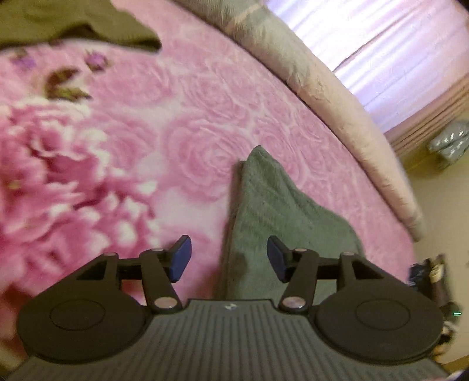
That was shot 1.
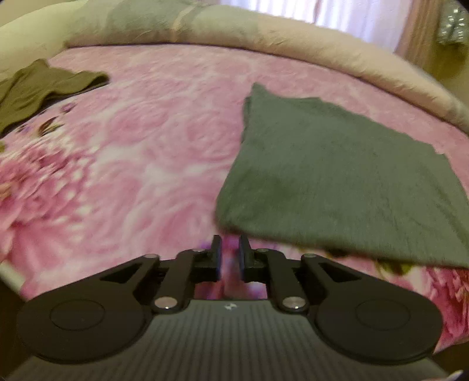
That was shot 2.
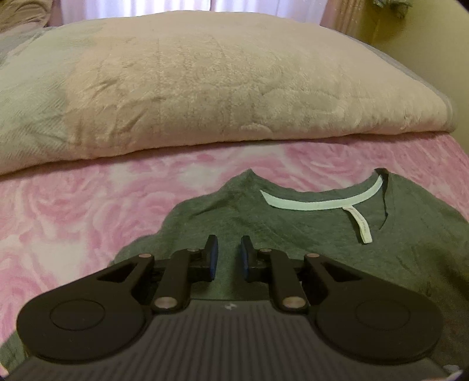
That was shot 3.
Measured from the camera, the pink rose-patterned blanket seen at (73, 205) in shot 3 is 0.163 meters away.
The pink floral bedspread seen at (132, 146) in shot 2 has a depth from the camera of 0.237 meters.
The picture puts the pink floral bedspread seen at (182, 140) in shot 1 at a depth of 0.218 meters.
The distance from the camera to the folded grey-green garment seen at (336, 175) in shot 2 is 0.227 meters.
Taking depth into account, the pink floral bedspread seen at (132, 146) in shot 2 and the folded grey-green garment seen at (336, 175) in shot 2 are 0.239 meters apart.
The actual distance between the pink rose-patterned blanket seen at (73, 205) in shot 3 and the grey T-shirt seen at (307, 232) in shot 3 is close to 0.208 meters.
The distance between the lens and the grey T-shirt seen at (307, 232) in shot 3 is 0.166 meters.
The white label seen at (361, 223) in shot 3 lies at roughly 0.174 meters from the camera.
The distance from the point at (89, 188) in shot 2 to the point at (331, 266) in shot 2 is 0.218 meters.
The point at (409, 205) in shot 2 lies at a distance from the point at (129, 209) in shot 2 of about 0.325 meters.
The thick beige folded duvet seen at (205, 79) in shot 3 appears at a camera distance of 0.192 meters.
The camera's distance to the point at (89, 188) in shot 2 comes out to 0.191 meters.
